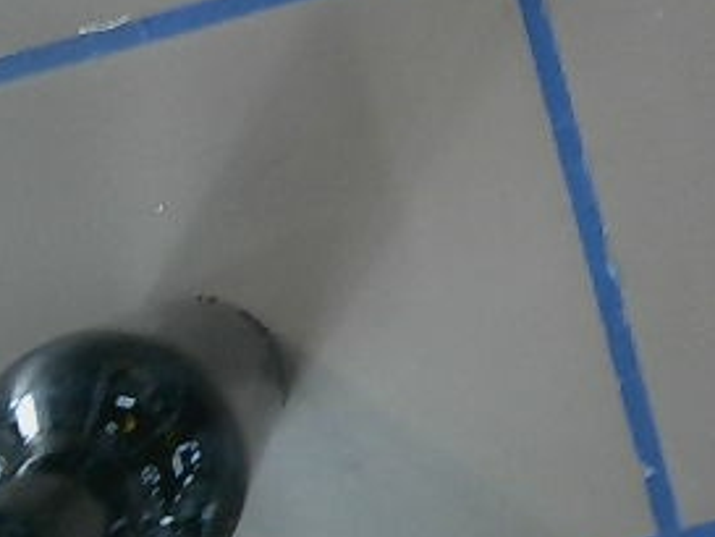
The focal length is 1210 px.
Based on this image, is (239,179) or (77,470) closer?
(77,470)

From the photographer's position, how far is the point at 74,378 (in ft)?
0.976

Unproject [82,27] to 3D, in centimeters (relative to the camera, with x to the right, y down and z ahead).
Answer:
(-10.2, -9.0, 44.8)

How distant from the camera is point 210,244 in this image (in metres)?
0.453

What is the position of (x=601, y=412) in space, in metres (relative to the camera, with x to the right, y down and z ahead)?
(0.091, 0.054, 0.453)

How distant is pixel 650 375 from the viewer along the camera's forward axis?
451 mm

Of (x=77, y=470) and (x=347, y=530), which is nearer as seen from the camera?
(x=77, y=470)

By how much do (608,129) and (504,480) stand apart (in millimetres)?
137

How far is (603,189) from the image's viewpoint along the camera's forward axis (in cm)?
44.6

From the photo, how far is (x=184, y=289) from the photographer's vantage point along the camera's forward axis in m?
0.455

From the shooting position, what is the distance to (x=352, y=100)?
447 mm

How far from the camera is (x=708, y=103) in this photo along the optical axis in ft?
1.449

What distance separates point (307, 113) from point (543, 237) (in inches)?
3.89

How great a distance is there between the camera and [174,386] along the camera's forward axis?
300 mm

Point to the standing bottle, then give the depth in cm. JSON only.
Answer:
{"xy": [111, 475], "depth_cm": 27.5}

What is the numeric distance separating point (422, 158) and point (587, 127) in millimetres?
62

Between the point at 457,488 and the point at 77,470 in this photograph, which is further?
the point at 457,488

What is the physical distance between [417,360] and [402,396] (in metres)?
0.015
